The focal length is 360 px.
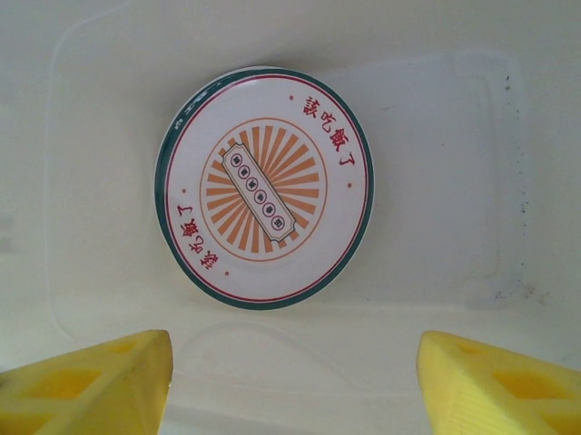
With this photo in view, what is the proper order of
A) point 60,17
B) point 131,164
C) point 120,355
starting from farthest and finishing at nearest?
1. point 131,164
2. point 60,17
3. point 120,355

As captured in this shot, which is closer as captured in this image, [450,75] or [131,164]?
[450,75]

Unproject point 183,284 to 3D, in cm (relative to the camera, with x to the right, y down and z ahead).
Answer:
(-9.9, 6.2, 31.8)

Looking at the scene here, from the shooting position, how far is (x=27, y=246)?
0.216 meters

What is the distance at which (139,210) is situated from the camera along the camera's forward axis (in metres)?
0.295

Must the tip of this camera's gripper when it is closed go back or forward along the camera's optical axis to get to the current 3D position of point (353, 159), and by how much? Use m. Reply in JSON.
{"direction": "forward", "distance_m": 0.149}

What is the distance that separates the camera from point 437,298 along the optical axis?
0.833 feet

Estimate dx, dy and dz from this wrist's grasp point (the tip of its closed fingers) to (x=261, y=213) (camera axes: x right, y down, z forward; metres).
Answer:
(-0.025, -0.036, 0.177)

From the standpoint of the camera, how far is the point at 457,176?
252 millimetres

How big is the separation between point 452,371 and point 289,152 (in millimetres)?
209

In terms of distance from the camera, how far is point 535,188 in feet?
0.768

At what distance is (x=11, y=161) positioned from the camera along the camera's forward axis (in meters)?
0.213

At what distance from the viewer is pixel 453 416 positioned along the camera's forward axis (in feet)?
0.246

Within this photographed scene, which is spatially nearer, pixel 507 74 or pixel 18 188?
pixel 18 188

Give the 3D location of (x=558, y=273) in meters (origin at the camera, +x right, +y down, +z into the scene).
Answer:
(0.171, 0.038, 0.227)

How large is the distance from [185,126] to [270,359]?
208mm

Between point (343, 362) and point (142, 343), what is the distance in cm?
22.7

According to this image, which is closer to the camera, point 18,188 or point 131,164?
point 18,188

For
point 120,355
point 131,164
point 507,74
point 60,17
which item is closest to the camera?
point 120,355

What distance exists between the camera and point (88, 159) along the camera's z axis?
0.844ft

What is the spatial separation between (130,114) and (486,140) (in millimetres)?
272

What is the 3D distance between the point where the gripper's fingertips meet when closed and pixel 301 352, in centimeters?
21.5

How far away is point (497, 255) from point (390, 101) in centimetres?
13.5

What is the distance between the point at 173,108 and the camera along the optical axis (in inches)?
12.31

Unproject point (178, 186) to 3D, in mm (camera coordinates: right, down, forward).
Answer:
(-95, -23, 291)

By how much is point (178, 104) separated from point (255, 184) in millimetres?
109

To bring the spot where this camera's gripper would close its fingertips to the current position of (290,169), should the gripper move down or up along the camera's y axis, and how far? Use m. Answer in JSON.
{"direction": "up", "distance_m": 0.068}
